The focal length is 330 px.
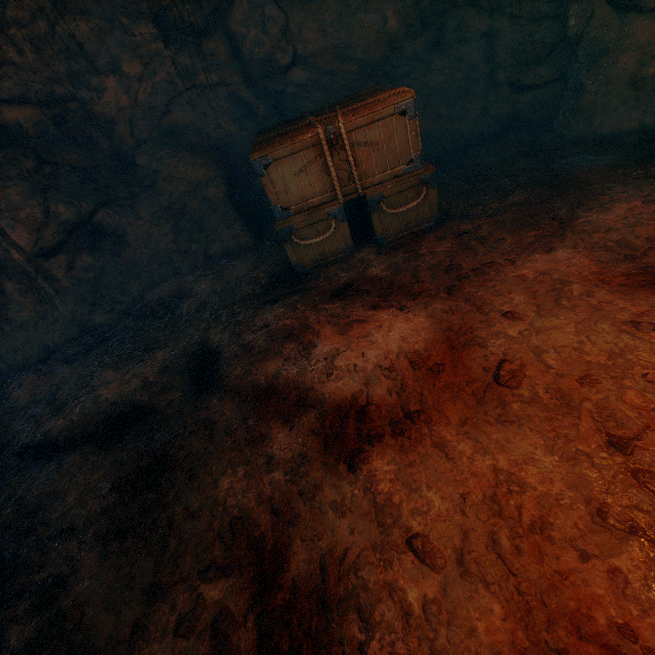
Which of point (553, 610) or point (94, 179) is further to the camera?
point (94, 179)

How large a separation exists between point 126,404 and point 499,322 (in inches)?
163

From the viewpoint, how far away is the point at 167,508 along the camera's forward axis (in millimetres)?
2633

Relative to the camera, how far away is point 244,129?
286 inches

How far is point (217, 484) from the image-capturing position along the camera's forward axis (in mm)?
2707

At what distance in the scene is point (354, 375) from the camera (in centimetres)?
304

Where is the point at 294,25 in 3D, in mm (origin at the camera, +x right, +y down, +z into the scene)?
(-613, -5577, 6039)

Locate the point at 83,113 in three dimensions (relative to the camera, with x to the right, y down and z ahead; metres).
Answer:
(-4.61, -4.05, 6.18)

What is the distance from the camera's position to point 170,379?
399 cm

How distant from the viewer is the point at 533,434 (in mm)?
2197

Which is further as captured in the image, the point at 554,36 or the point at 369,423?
the point at 554,36

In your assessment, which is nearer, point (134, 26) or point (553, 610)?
point (553, 610)

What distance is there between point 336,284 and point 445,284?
1.38m

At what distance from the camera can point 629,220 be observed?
11.4 feet

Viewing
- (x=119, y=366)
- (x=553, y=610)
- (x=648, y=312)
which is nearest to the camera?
(x=553, y=610)

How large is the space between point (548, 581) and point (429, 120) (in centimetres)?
760

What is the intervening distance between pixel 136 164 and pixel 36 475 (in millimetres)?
5878

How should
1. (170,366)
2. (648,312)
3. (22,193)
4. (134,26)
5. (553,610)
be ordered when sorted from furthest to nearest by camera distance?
(134,26), (22,193), (170,366), (648,312), (553,610)

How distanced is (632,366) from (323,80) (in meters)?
7.30

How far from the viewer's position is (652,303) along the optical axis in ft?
8.64

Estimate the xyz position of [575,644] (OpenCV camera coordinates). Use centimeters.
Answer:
(110, 140, 145)

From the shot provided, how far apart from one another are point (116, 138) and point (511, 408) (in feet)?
27.5

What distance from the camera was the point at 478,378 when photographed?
266cm
